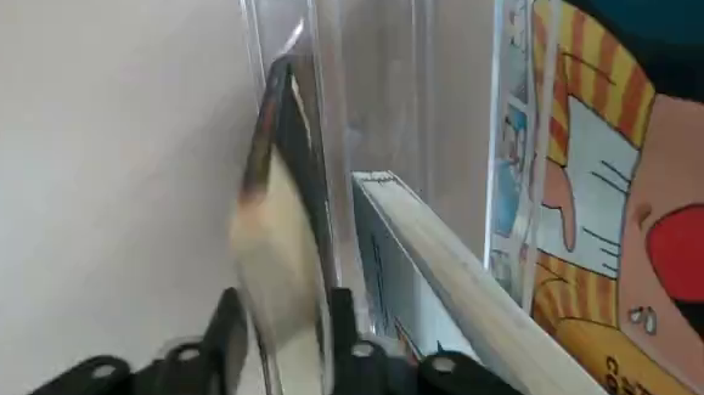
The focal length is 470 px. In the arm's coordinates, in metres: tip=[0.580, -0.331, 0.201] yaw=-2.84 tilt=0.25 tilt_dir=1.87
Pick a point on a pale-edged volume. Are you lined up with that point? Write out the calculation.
Pale-edged volume: pixel (460, 276)
Where the gripper would land: (290, 307)
Error right in the image: about 0.059 m
Error up in the image: about 0.002 m
Image right, in the arm's axes = (cos(yaw), sin(yaw)) = (cos(-2.84), sin(-2.84)) = (-0.955, -0.297)
Image up, in the arm's axes = (-sin(yaw), cos(yaw)) = (0.297, -0.955)
Move = error right * image right + error up * image up = 0.059 * (-0.955, -0.297) + 0.002 * (0.297, -0.955) = (-0.056, -0.019) m
Goal = tip + move = (0.580, -0.331) + (-0.056, -0.019) = (0.524, -0.350) m
Length of the move = sqrt((-0.056)^2 + (-0.019)^2) = 0.059 m
Lined up (within 0.02 m)? 0.059 >= 0.02, so no
